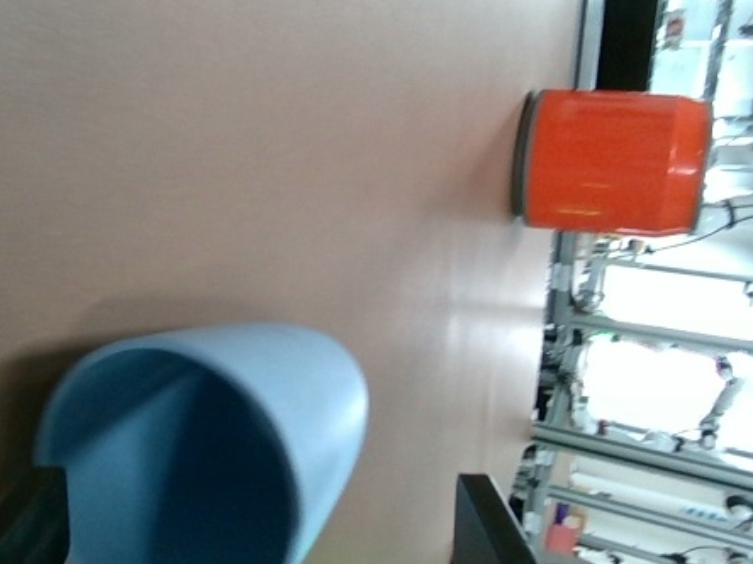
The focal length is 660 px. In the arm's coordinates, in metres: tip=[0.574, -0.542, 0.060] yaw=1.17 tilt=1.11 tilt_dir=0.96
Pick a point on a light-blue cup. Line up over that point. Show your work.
Light-blue cup: at (206, 444)
Going straight down, the gripper lands at: (262, 509)
Gap right in the picture ≈ 0.042 m, after correcting for the viewing angle (in raw pixels, the point is left of the landing spot)
Gap up in the picture ≈ -0.018 m, after correcting for the viewing angle (in raw pixels, the point is above the landing spot)
Picture right, in the arm's axes = (cos(yaw), sin(yaw)) = (cos(1.17), sin(1.17)) = (0.390, 0.921)
Picture up, in the arm's axes = (-sin(yaw), cos(yaw)) = (-0.921, 0.390)
Move = gap right · picture right + gap up · picture up = 0.042 · (0.390, 0.921) + (-0.018) · (-0.921, 0.390) = (0.033, 0.032) m
New position = tip + move = (0.574, -0.542) + (0.033, 0.032) = (0.607, -0.510) m
Length of the move = √(0.033² + 0.032²) = 0.046 m
Lined up already (within 0.02 m)? 0.046 ≥ 0.02, so no
